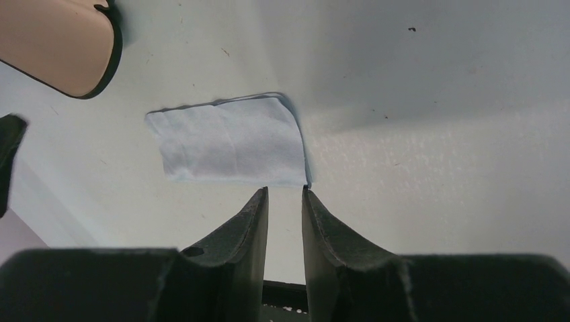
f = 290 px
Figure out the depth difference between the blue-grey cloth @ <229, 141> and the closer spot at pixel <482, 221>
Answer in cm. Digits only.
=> 5.2
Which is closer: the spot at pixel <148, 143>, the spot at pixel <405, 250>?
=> spot at pixel <405, 250>
